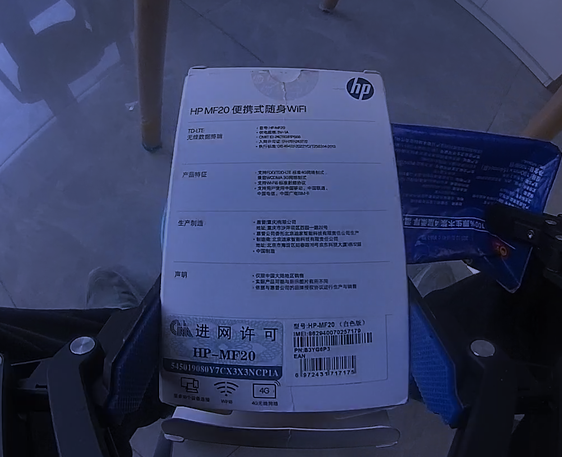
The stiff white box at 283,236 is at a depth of 10 cm.
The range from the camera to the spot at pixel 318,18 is 81 cm.
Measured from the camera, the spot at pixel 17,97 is 63 cm away.
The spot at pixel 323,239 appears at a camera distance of 10 cm.
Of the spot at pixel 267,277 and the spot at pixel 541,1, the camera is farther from the spot at pixel 541,1.
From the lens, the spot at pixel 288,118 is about 11 cm away.
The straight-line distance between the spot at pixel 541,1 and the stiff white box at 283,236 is 126 cm.
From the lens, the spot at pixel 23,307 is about 53 cm away.
